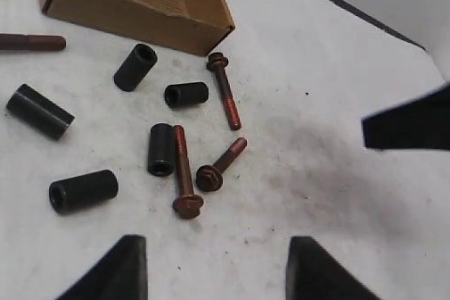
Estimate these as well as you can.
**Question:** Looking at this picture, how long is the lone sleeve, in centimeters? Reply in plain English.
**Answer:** Lengthwise, the lone sleeve comes in at around 4 cm.

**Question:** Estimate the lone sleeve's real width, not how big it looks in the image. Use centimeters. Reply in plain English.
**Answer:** The lone sleeve is roughly 2 cm across.

